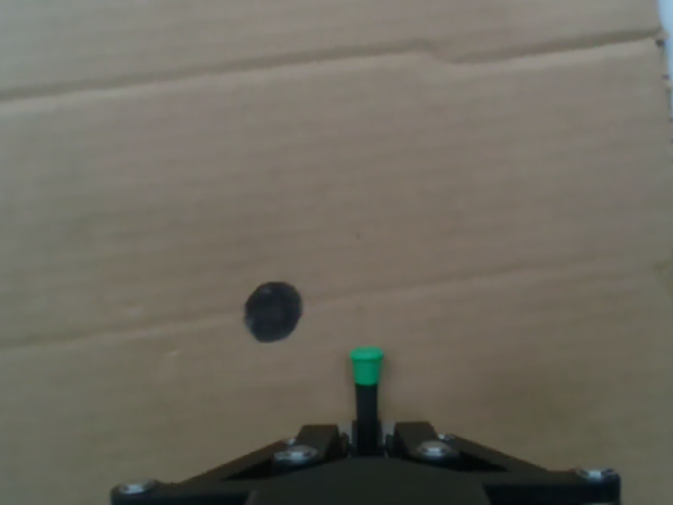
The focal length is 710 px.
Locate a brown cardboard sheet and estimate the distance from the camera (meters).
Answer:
(469,197), 0.229 meters

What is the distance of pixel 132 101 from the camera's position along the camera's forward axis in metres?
0.232

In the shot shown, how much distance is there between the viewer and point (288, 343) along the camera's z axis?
23.4 centimetres

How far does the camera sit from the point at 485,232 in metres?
0.230

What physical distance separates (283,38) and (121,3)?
5.3 cm

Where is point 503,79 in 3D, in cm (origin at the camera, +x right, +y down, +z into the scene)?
(5.4, -5.6, 22.6)

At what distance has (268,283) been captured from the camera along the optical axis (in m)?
0.235

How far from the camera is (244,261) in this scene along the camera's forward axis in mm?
235

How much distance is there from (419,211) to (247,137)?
61 millimetres

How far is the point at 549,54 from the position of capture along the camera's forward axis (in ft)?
0.740

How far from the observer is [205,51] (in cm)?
23.0

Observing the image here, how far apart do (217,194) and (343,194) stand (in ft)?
0.134

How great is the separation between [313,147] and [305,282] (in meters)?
0.044

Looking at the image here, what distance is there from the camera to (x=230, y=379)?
0.230m

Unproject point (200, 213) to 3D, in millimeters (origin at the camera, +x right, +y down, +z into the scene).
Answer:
(-44, -13, 234)
